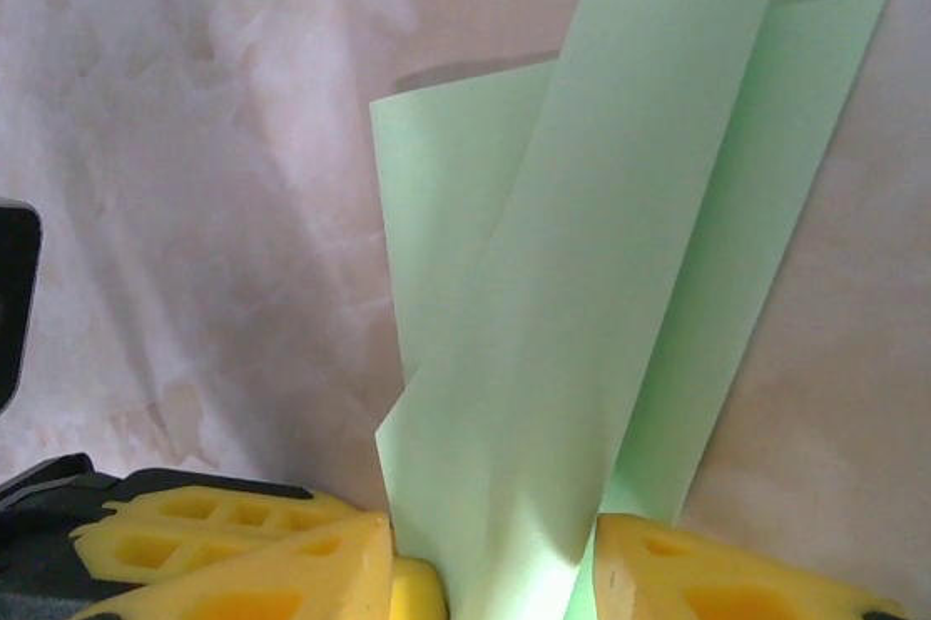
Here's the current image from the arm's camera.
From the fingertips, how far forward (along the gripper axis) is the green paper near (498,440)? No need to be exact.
about 1 cm
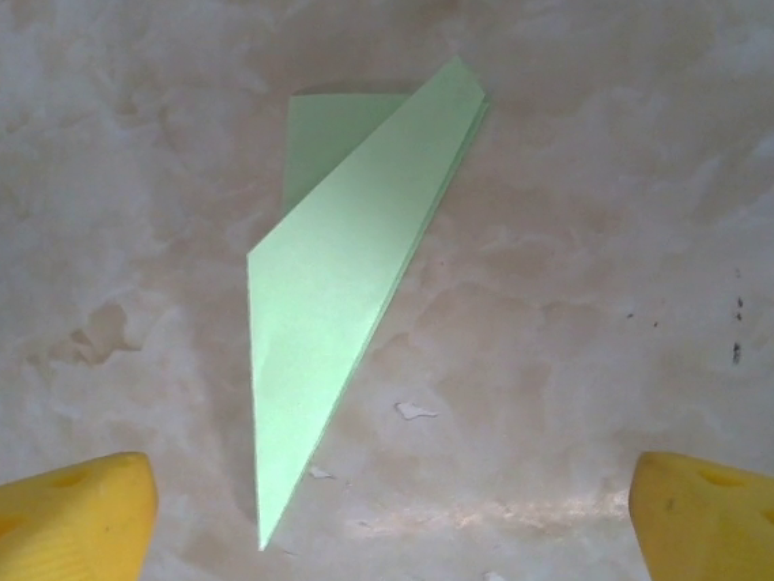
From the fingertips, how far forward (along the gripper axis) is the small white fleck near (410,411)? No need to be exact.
about 10 cm
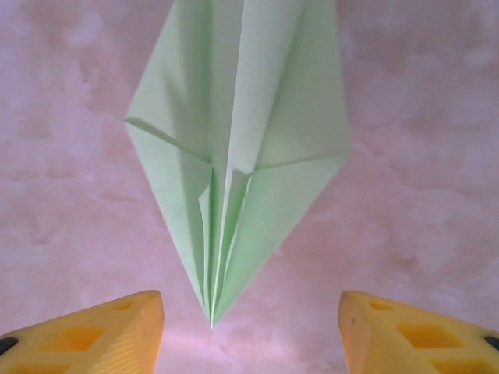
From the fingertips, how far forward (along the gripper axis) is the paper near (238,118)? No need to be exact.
about 10 cm
